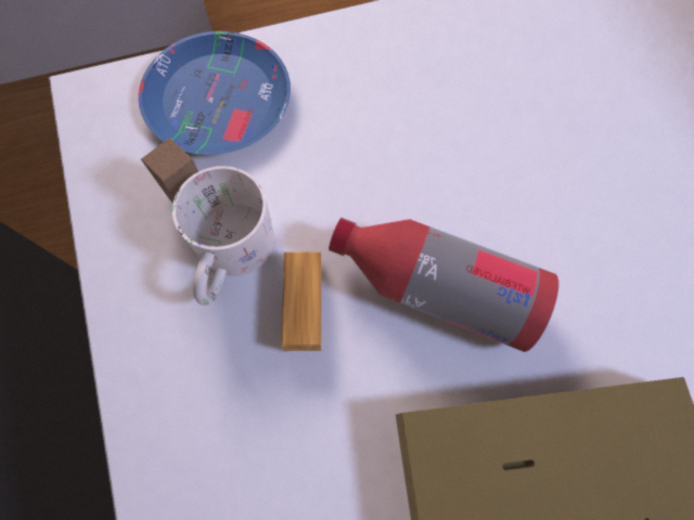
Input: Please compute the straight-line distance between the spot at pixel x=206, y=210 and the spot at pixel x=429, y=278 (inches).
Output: 8.1 in
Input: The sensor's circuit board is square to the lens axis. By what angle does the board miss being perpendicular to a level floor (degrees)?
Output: 70 deg
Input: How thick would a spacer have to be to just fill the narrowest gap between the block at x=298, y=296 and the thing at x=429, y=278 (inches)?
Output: 0.3 in
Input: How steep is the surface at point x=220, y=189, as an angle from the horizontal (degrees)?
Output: 89 deg
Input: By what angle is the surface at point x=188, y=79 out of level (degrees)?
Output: 0 deg
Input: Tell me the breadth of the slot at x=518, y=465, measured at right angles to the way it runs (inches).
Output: 0.2 in
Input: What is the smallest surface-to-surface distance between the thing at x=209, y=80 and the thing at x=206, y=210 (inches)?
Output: 1.9 in
